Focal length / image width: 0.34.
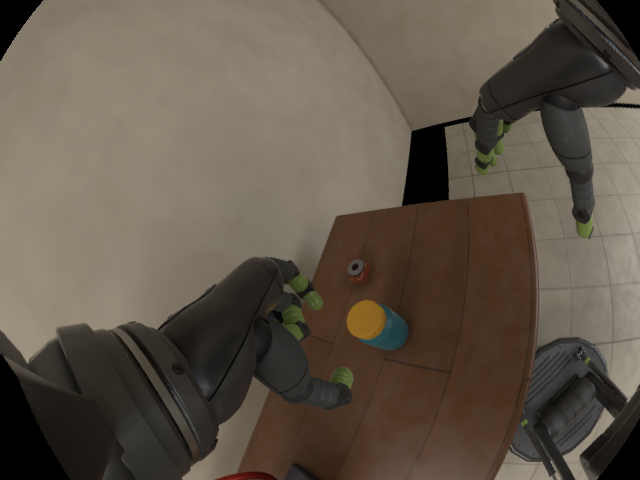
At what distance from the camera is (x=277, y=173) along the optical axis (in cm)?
83.7

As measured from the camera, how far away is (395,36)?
1.267 metres

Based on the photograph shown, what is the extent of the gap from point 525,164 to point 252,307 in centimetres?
191.1

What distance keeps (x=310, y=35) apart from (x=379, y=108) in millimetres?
835

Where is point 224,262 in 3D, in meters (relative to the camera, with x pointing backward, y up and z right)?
(-0.669, -0.073, -0.310)

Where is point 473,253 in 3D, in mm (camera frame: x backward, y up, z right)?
(-386, -28, 322)

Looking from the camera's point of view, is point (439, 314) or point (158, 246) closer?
point (439, 314)

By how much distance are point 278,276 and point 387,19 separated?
2.233m

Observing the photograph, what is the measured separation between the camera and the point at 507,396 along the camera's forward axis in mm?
201

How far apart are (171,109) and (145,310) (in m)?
0.632

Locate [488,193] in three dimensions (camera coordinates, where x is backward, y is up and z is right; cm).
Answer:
(-120.2, 32.4, 117.4)

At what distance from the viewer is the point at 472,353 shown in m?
0.289

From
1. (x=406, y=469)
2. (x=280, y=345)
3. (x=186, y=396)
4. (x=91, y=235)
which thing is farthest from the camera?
(x=91, y=235)

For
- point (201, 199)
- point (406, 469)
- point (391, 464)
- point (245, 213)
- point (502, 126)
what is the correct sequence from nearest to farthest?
point (502, 126)
point (406, 469)
point (391, 464)
point (201, 199)
point (245, 213)

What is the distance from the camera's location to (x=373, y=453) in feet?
0.903

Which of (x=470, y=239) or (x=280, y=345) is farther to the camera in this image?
(x=470, y=239)

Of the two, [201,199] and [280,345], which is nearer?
[280,345]

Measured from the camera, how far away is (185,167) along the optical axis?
0.576 metres

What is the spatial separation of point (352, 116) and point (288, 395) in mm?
1479

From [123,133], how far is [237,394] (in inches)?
29.67

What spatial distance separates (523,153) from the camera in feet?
3.584

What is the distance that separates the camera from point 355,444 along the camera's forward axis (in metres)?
0.307

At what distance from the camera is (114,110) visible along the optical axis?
0.376 meters
